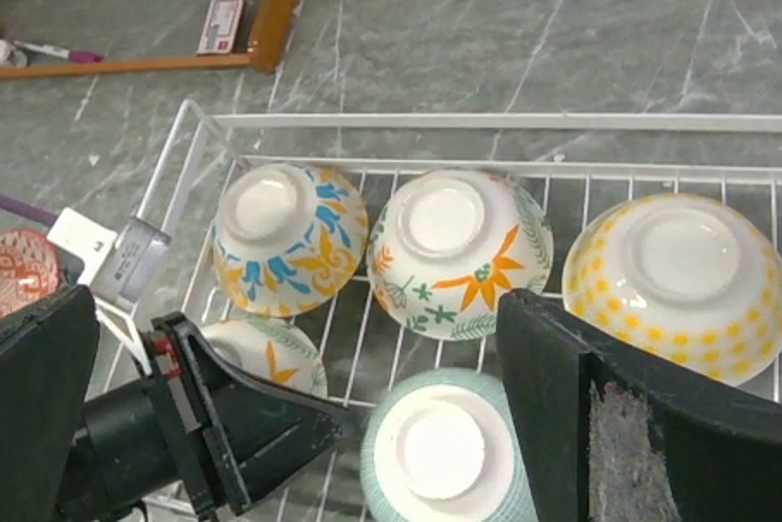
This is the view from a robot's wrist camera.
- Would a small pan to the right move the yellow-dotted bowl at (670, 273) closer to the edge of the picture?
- no
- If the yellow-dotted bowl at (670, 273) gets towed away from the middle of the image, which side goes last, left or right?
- left
